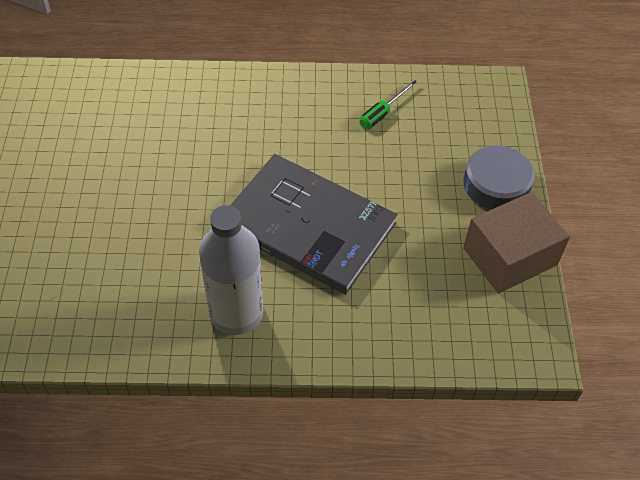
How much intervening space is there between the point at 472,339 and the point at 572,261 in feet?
3.07

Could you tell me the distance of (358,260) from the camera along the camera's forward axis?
1034mm

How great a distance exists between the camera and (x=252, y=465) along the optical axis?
159.0cm

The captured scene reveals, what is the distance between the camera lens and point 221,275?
35.15 inches

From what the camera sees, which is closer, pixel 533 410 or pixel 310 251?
pixel 310 251

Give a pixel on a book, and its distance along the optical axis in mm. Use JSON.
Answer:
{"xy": [313, 222], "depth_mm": 1064}

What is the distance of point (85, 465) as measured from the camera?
1583mm

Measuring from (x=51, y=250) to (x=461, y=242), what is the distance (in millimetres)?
495

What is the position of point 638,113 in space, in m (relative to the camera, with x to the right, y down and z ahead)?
(0.763, -0.303, 2.106)

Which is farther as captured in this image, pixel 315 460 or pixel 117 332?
pixel 315 460

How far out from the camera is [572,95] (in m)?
2.13

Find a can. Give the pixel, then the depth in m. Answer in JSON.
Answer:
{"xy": [497, 176], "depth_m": 1.089}

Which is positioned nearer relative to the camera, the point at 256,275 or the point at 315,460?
the point at 256,275

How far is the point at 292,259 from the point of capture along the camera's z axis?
3.397ft

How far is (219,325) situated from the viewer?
98.6 centimetres

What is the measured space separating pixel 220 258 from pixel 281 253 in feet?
0.55

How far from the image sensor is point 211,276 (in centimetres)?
90.3

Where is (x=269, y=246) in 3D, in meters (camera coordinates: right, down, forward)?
(-0.060, 0.008, 1.044)

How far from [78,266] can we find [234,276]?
0.25m
